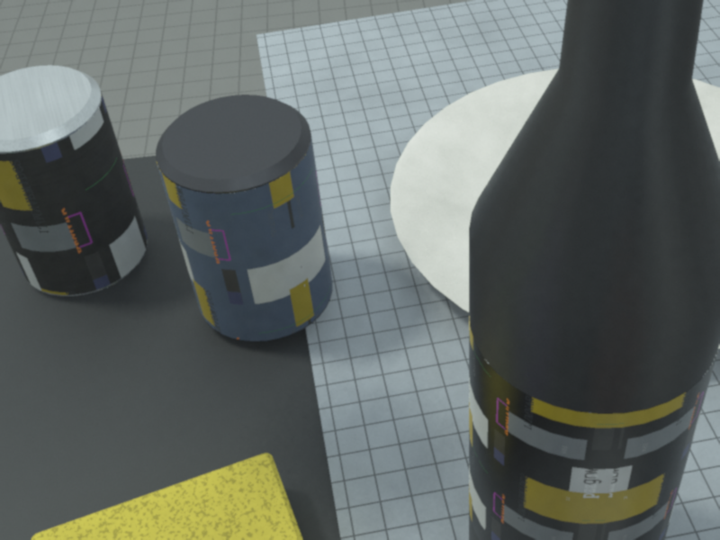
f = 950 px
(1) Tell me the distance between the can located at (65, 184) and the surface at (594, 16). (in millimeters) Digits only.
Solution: 338
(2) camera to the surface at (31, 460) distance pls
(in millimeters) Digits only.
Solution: 460
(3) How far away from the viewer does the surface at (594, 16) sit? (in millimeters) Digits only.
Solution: 211
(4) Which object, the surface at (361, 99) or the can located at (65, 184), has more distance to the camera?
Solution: surface at (361, 99)
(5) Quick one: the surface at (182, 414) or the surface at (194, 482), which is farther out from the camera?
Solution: surface at (182, 414)
